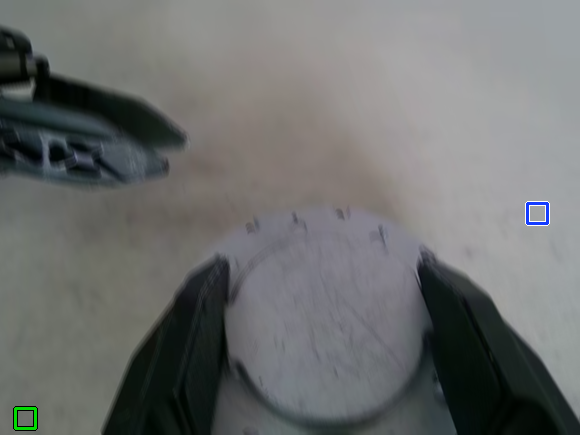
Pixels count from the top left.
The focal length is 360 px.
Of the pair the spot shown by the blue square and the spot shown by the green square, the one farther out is the spot shown by the blue square.
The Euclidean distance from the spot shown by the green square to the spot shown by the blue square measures 7.4 in.
